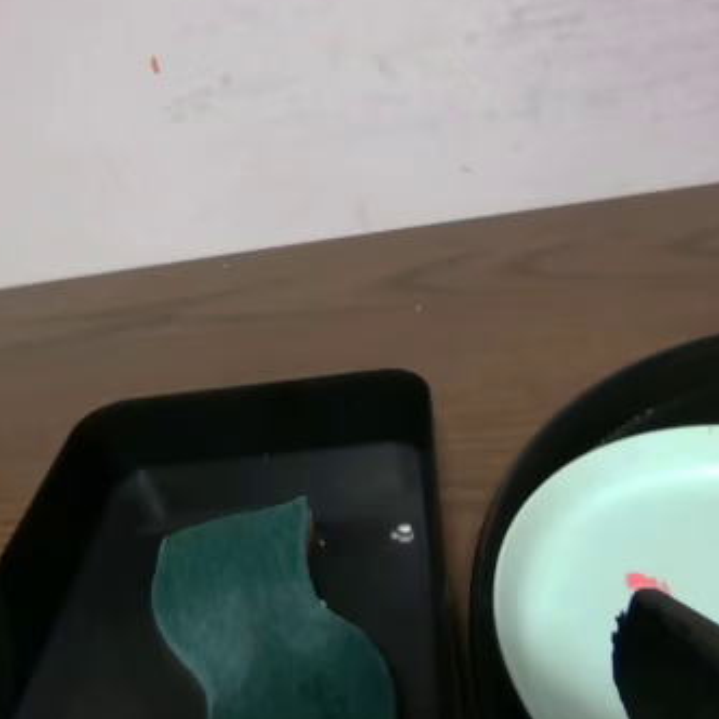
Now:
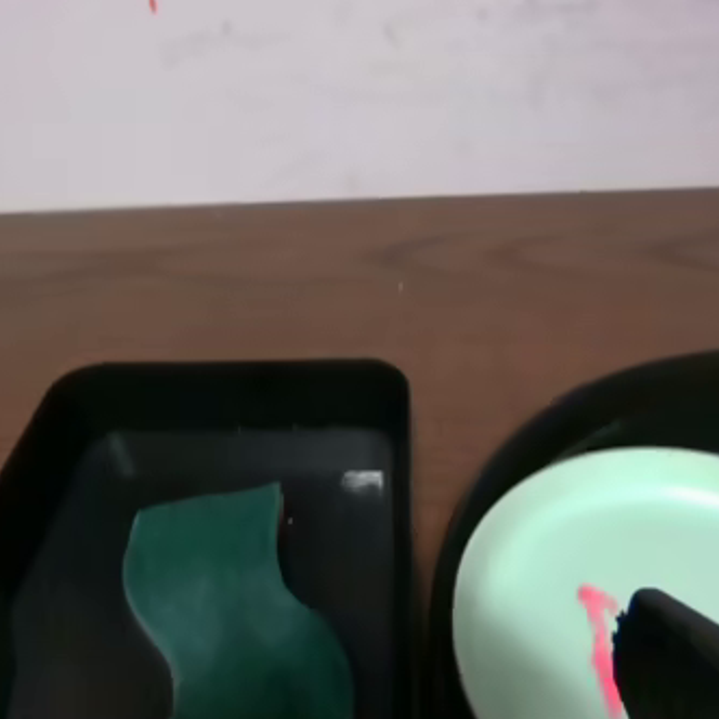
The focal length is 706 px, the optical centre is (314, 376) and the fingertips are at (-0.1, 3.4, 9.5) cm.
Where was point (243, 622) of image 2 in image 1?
[275, 635]
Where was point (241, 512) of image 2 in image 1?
[268, 527]
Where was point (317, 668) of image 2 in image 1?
[354, 674]
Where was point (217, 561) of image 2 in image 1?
[246, 577]
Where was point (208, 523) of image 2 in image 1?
[235, 539]
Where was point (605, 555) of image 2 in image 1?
[651, 542]
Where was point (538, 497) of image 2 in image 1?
[573, 487]
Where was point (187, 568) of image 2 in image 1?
[215, 586]
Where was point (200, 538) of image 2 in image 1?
[227, 555]
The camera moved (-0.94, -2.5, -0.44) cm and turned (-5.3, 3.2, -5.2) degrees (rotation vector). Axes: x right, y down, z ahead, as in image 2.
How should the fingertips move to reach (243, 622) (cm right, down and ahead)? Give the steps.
In image 1: (275, 635)
Lens distortion: small
With the camera's turn undone = (275, 635) rotated by (5.3, -3.2, 5.2) degrees = (217, 558)
Disparity in y = 558 − 622 = -64 px
Pixels from centre = 558 − 376 = 182 px
Depth = (focal length × move down − pixels from centre × move ahead) ÷ disparity = (706 × (-2.5) − 182 × (-0.44)) ÷ (-64) = (-1765 − (-80.08)) ÷ (-64) = -1684.92 ÷ (-64) = 26.3 cm
Right of the camera = (x − centre x) × depth ÷ focal length = (243 − 314) × 26.3 ÷ 706 = -2.6 cm
Down from the camera = (y − centre y) × depth ÷ focal length = (622 − 376) × 26.3 ÷ 706 = 9.2 cm
From the fingertips = (right, down, depth) − fingertips = (-2.6, 9.2, 26.3) − (-0.1, 3.4, 9.5) = (-2.5, 5.8, 16.8) cm
Between the fingers? no
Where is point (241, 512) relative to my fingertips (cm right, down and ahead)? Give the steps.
In image 1: (268, 527)
Lens distortion: small
With the camera's turn undone = (268, 527) rotated by (5.3, -3.2, 5.2) degrees = (219, 454)
Disparity in y = 454 − 512 = -58 px
Pixels from centre = 454 − 376 = 78 px
Depth = (focal length × move down − pixels from centre × move ahead) ÷ disparity = (706 × (-2.5) − 78 × (-0.44)) ÷ (-58) = (-1765 − (-34.32)) ÷ (-58) = -1730.68 ÷ (-58) = 29.8 cm
Right of the camera = (x − centre x) × depth ÷ focal length = (241 − 314) × 29.8 ÷ 706 = -3.1 cm
Down from the camera = (y − centre y) × depth ÷ focal length = (512 − 376) × 29.8 ÷ 706 = 5.7 cm
From the fingertips = (right, down, depth) − fingertips = (-3.1, 5.7, 29.8) − (-0.1, 3.4, 9.5) = (-3.0, 2.3, 20.3) cm
Between the fingers? no
